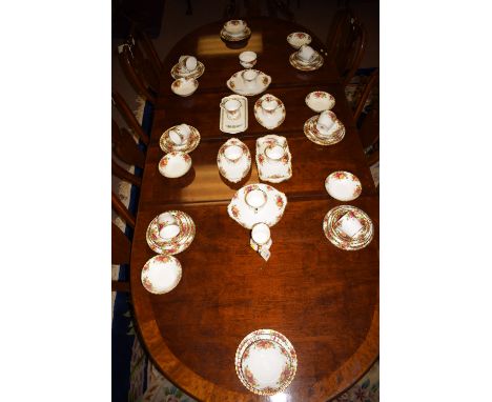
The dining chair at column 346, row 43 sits 285 centimeters from the camera.
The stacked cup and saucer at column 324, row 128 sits 224 centimeters from the camera.
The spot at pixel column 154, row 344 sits 179 centimeters from the camera.
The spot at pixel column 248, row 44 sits 292 centimeters from the camera.
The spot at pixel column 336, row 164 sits 218 centimeters from the camera.
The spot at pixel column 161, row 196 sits 216 centimeters from the camera.
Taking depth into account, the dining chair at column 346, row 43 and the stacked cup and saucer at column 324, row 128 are 94 centimeters apart.
